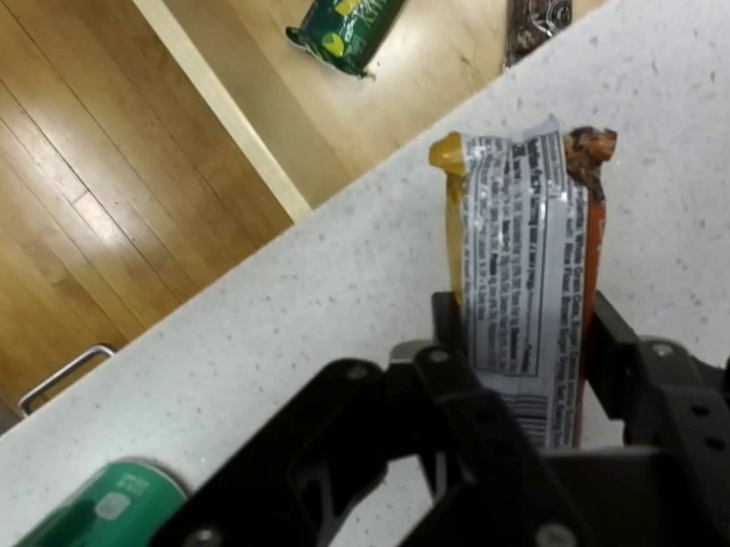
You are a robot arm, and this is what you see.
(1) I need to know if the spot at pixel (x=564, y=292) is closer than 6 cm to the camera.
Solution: nope
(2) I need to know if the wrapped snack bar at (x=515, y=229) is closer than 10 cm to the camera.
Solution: nope
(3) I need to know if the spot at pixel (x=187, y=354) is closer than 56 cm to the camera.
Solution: yep
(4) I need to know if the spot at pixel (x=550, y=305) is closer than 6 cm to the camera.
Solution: nope
